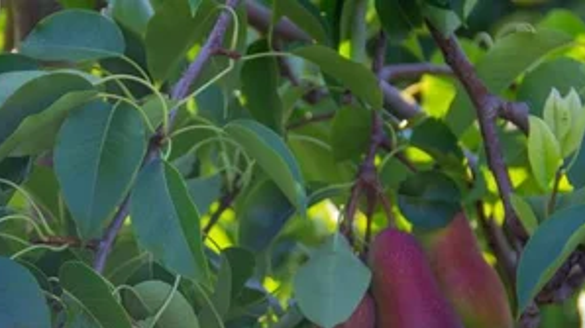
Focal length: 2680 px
How far away does the brown branch at pixel (485, 122) sit from the point where this was shot? Give it in m. Roughly is fine. Format: JSON
Answer:
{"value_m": 1.7}
